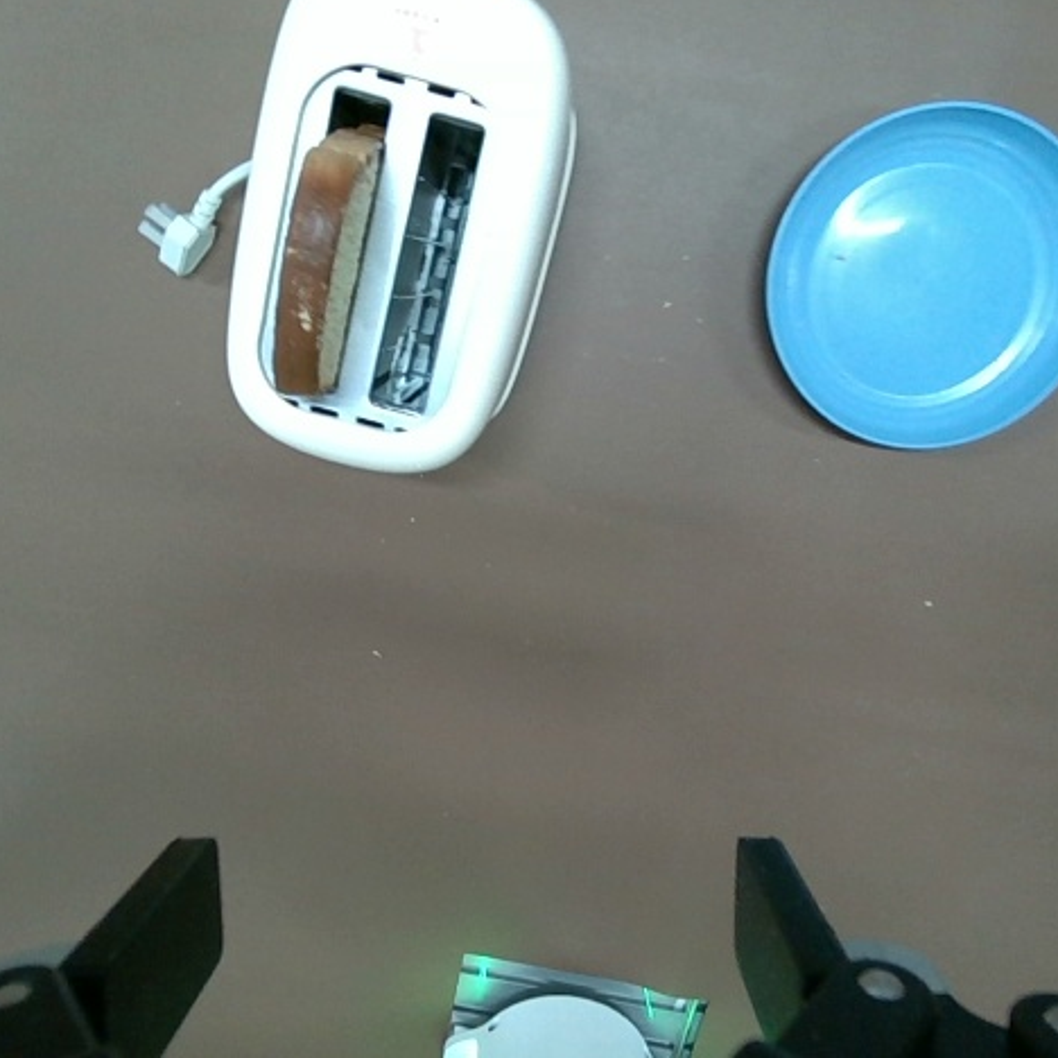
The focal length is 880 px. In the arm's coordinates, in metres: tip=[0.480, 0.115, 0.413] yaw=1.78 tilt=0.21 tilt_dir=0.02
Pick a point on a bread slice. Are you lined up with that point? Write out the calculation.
Bread slice: at (335, 181)
Spot straight below the gripper: (544, 431)
Offset right in the picture ≈ -0.068 m
Offset up in the picture ≈ 0.136 m
Picture right, in the arm's axes = (cos(yaw), sin(yaw)) = (cos(1.78), sin(1.78)) = (-0.208, 0.978)
Picture up, in the arm's axes = (-sin(yaw), cos(yaw)) = (-0.978, -0.208)
Move = offset right × picture right + offset up × picture up = -0.068 × (-0.208, 0.978) + 0.136 × (-0.978, -0.208) = (-0.119, -0.095) m
New position = tip + move = (0.480, 0.115) + (-0.119, -0.095) = (0.361, 0.020) m
Distance to move = √((-0.119)² + (-0.095)²) = 0.152 m
Lined up (within 0.02 m)? 0.152 ≥ 0.02, so no
